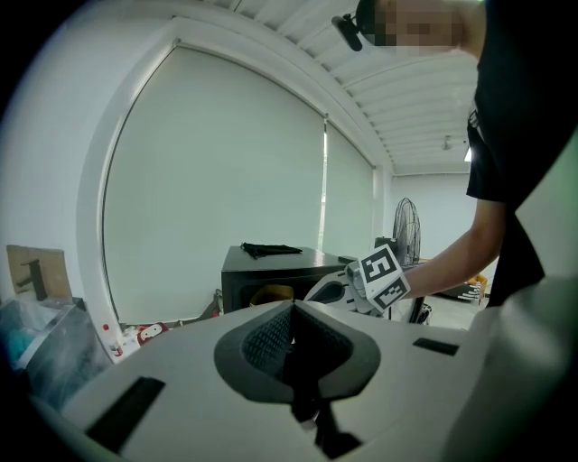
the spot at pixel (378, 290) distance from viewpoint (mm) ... 169
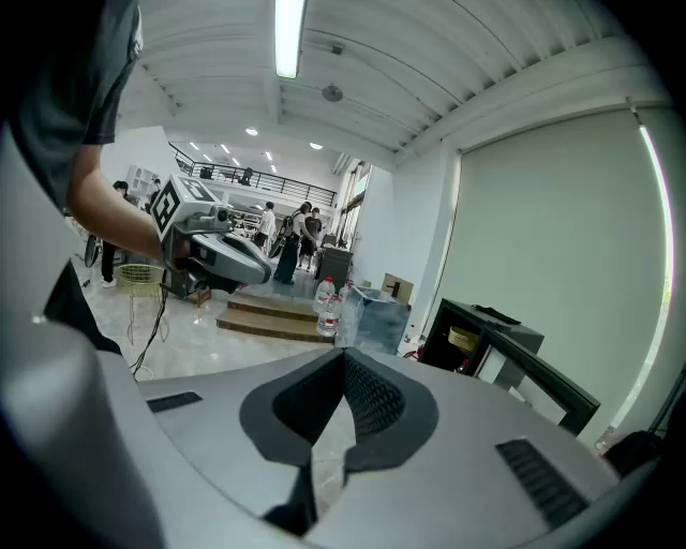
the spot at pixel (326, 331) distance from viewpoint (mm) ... 1897
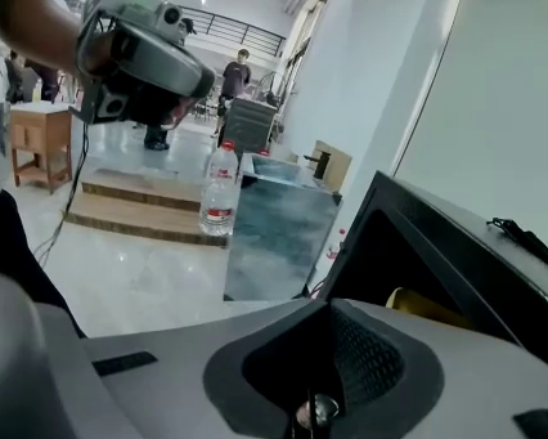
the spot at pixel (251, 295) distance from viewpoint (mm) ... 1218
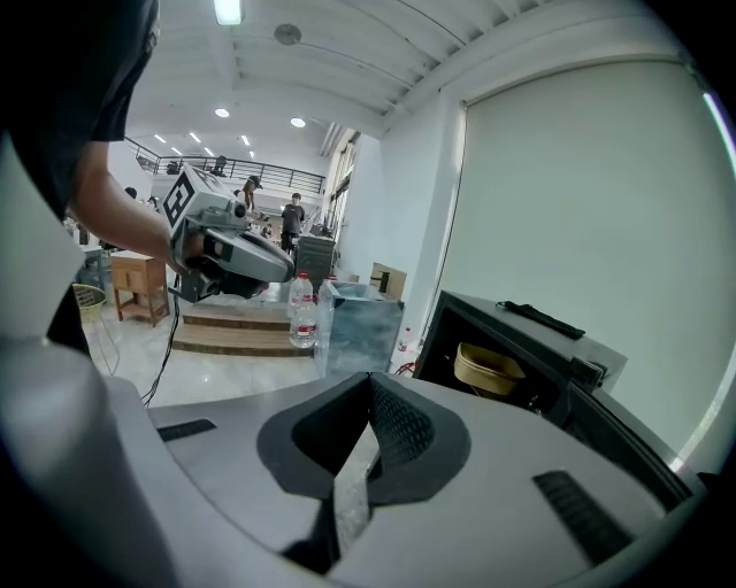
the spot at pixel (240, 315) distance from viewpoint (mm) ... 1632
